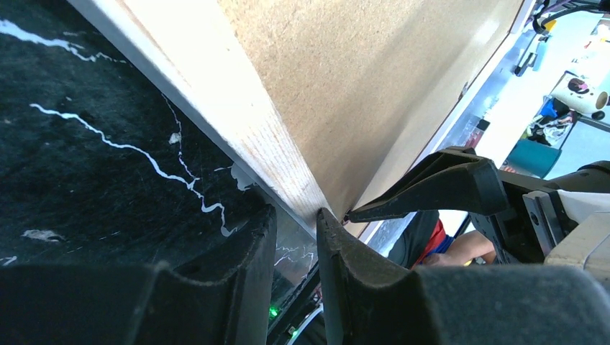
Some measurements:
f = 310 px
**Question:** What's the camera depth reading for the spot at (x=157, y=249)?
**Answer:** It's roughly 104 mm from the lens.

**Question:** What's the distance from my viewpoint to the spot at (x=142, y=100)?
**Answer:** Maybe 71 mm.

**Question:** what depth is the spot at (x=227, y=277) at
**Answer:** Maybe 66 mm.

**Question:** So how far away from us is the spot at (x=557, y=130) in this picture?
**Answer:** About 2385 mm.

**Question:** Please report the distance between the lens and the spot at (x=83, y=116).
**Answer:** 63 mm or so.

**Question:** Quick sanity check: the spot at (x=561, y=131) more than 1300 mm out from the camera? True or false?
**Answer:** true

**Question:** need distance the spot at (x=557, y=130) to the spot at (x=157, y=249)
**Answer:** Somewhere around 3095 mm.

